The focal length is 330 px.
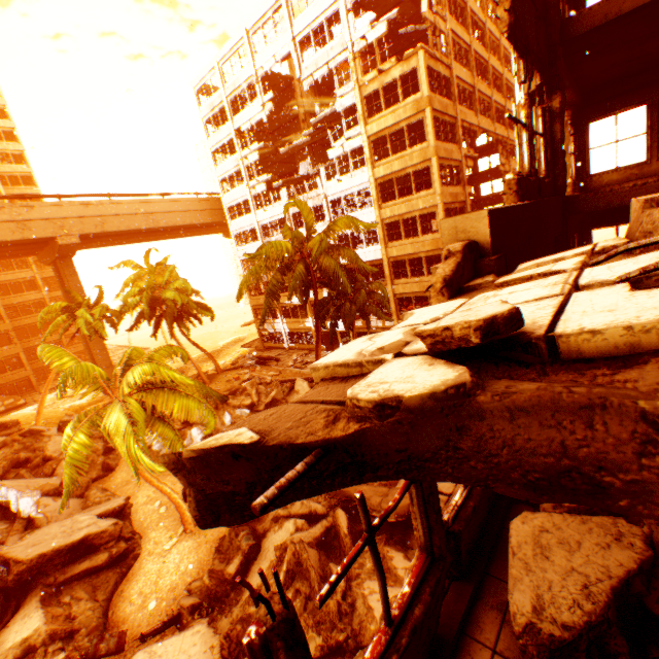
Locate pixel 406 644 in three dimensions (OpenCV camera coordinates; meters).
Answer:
(0.50, 2.03, 2.13)

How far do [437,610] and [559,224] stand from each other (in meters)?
6.73

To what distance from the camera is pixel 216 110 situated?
34219 mm

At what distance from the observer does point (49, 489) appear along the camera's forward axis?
15750 mm

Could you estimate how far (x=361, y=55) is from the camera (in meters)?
25.3

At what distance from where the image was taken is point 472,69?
2741cm

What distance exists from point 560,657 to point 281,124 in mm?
41194

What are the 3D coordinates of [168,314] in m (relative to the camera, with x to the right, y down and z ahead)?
(-15.07, -1.40, 30.81)

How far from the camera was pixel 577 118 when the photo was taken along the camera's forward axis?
955cm

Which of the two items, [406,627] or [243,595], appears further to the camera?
[243,595]

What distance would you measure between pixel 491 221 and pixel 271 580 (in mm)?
11192

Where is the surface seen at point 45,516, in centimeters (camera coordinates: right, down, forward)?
(-1230, 810, 1428)

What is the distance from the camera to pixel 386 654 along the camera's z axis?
2064mm

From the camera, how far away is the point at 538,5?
5391mm

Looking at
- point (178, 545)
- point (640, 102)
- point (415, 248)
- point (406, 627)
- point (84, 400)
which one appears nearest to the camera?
point (406, 627)

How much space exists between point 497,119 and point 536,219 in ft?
124

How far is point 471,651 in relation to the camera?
7.90ft

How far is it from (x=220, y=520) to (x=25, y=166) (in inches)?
2704

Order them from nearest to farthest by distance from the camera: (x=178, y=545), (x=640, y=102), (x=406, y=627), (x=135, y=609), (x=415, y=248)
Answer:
(x=406, y=627), (x=640, y=102), (x=135, y=609), (x=178, y=545), (x=415, y=248)

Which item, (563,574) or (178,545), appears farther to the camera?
(178,545)

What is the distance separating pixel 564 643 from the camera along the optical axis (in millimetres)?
2053

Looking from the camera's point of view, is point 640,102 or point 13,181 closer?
point 640,102

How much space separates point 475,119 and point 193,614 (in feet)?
118
